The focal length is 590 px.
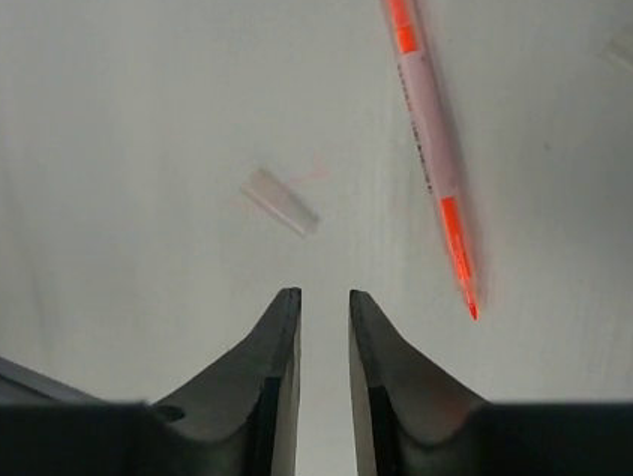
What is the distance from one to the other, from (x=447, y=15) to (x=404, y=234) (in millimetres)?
76

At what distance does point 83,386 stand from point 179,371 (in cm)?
8.7

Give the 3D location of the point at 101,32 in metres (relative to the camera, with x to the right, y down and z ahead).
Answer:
(-0.095, -0.091, 0.258)

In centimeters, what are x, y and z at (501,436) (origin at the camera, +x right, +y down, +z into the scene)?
(1.1, 1.1, 3.3)

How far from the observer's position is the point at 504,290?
20.0 cm

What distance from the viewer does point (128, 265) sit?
0.296m

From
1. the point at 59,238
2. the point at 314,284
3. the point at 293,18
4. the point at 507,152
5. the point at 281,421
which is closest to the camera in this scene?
the point at 281,421

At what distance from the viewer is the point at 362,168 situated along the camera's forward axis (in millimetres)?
213

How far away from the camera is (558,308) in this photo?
0.193m

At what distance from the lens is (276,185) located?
23.5cm

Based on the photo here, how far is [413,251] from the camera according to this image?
0.700 ft

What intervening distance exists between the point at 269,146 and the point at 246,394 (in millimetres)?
159

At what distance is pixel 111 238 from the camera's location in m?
0.296

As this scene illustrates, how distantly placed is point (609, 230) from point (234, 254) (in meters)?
0.150

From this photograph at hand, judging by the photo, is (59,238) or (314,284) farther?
(59,238)

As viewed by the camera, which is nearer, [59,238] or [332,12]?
[332,12]

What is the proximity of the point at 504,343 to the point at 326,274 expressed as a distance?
0.239 feet

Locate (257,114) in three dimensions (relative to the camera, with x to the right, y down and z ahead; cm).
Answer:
(-2.3, -4.8, 22.9)

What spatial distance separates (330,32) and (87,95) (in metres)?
0.132

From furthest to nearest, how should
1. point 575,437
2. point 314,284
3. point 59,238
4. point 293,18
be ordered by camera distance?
point 59,238 → point 314,284 → point 293,18 → point 575,437

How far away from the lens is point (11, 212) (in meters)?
0.333

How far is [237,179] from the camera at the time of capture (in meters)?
0.244

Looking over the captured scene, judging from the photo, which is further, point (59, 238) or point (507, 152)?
point (59, 238)
